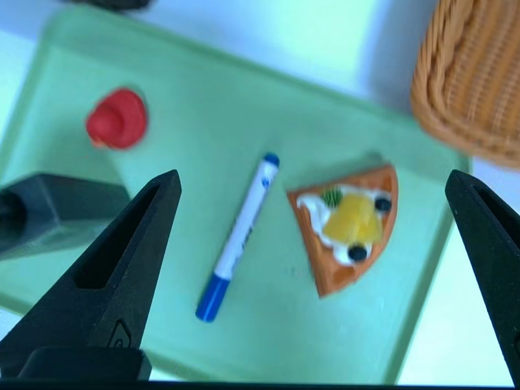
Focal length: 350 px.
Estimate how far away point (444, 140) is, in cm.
22.0
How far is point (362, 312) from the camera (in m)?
0.293
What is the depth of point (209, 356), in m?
0.296
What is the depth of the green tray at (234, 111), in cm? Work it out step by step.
Real size: about 39.2 cm
Opposite edges: (1, 144), (426, 293)
Size in pixels = sqrt((426 - 1)^2 + (293 - 144)^2) = 450 px
Depth = focal length * real size / size in pixels = 350 * 39.2 / 450 = 30.5 cm
